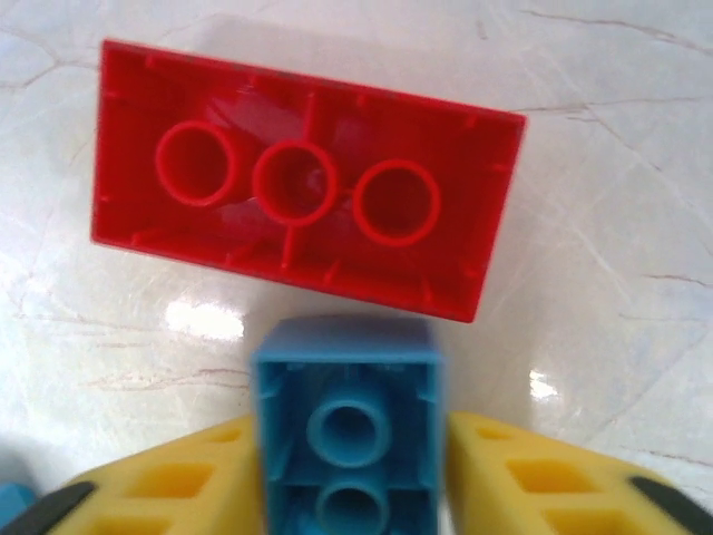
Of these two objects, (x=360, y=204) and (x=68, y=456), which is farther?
(x=68, y=456)

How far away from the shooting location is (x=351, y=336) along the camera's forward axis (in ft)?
0.267

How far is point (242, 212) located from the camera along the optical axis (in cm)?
8.8

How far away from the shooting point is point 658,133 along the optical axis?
8.0cm

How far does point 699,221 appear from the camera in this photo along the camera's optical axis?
8.3cm

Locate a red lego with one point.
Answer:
[300,178]

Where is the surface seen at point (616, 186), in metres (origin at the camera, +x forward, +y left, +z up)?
(0.083, -0.051, 0.016)

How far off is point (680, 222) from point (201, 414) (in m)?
0.109

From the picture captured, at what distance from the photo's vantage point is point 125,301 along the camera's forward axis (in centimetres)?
9.8

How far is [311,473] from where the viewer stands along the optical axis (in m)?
0.081

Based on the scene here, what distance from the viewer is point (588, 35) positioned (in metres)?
0.078

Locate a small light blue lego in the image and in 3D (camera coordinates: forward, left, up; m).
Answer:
(348, 429), at (0.081, 0.001, -0.030)

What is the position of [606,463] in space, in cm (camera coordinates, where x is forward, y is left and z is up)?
(6.6, -3.9, -3.0)

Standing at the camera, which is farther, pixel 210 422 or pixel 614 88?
pixel 210 422

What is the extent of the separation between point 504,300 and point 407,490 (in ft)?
0.140

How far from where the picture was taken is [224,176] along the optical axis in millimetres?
81

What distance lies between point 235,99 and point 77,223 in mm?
46

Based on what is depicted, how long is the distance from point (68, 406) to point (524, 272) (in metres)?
0.110
